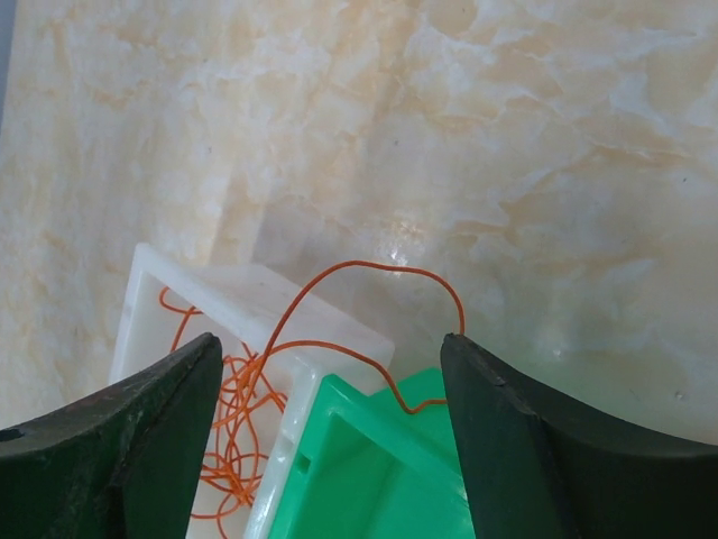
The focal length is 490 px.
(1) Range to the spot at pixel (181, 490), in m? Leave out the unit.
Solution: 0.106
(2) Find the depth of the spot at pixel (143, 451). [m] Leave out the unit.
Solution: 0.085
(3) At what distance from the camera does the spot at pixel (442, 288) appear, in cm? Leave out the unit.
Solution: 22.8
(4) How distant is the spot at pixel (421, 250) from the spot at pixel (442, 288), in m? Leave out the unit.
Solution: 0.020
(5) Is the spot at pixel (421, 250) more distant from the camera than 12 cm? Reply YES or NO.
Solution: YES
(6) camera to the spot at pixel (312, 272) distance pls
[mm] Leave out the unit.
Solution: 270
